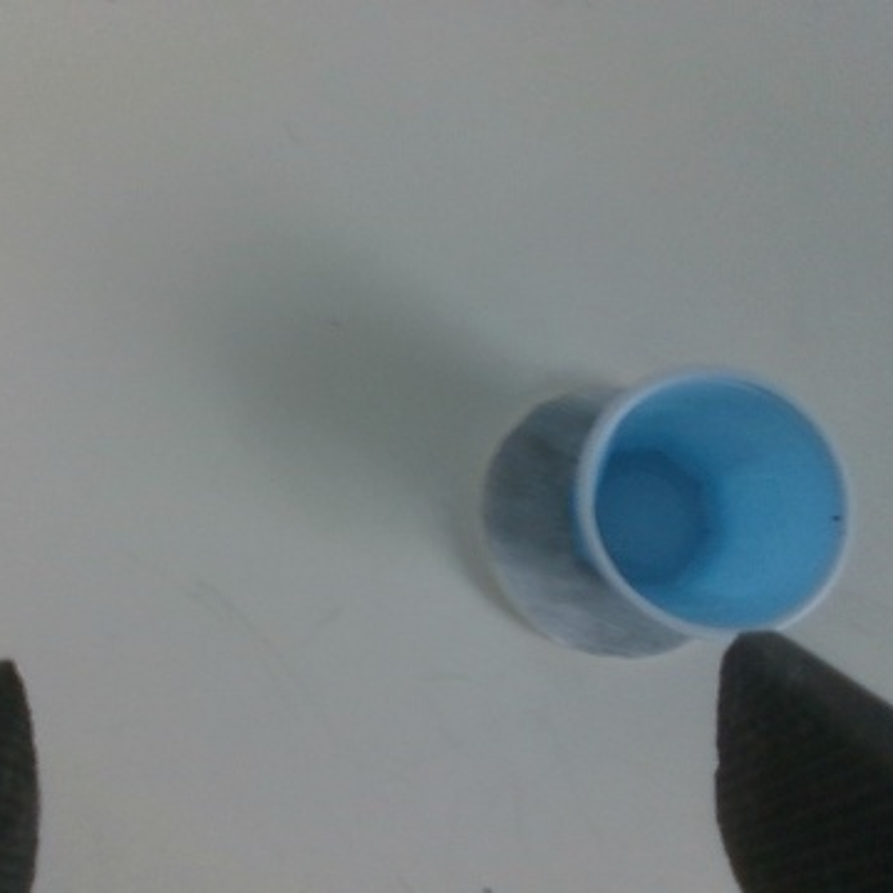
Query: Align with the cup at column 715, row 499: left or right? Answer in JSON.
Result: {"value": "right"}
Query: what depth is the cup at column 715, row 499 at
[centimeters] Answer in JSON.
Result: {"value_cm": 34.2}
